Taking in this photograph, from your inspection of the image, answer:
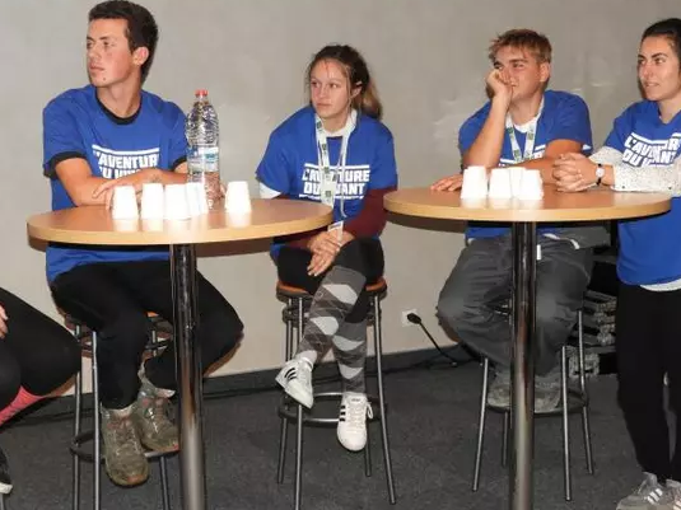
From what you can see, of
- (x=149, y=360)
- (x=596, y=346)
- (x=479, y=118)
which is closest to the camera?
(x=149, y=360)

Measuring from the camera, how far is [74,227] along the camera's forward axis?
2.30 m

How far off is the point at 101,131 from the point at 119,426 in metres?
0.83

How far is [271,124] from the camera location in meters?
4.37

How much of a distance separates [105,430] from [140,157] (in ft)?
2.55

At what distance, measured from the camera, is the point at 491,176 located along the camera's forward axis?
274cm

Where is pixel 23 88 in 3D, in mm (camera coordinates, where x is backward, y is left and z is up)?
(-3947, 1093, 575)

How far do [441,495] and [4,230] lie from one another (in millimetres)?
1795

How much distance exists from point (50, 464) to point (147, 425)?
0.77 meters

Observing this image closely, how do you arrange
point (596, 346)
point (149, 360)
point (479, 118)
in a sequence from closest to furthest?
point (149, 360)
point (479, 118)
point (596, 346)

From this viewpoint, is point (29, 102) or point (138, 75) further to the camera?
point (29, 102)

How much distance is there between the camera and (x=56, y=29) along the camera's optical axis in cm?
396

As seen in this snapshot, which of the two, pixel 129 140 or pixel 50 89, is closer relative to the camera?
pixel 129 140

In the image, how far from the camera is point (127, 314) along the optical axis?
114 inches

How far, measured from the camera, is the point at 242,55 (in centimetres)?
429

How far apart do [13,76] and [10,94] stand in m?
0.06

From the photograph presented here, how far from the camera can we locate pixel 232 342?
306 cm

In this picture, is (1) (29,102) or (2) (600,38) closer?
(1) (29,102)

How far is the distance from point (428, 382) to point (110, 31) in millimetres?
2094

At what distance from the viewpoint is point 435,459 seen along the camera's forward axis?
366 cm

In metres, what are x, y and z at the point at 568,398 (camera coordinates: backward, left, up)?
(-3.71, -0.73, -0.46)

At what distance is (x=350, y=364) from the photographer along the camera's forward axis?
336cm

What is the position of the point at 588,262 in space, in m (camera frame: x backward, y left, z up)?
(-3.47, -0.74, -0.02)
